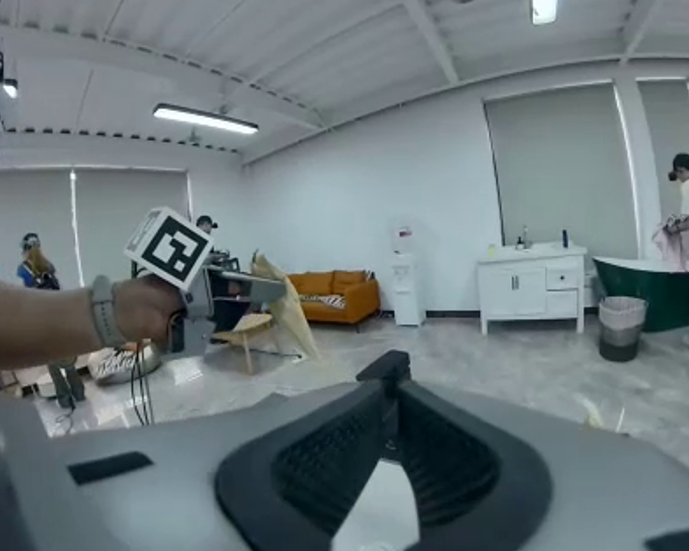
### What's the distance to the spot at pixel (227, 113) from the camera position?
Estimated at 299.9 cm.

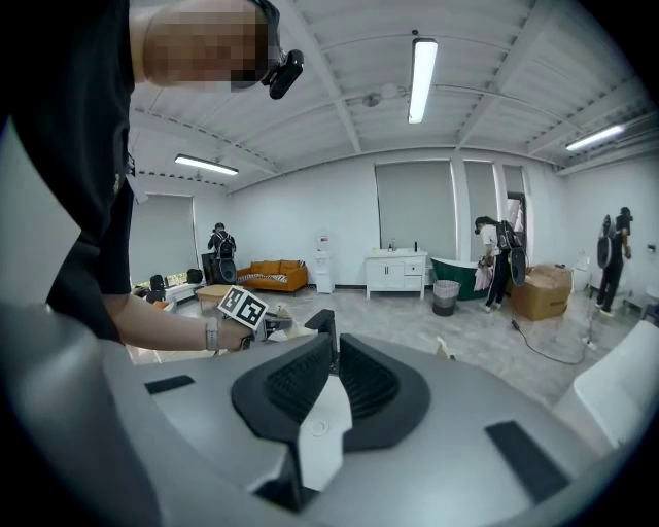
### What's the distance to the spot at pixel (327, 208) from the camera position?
Estimated at 317.4 cm.

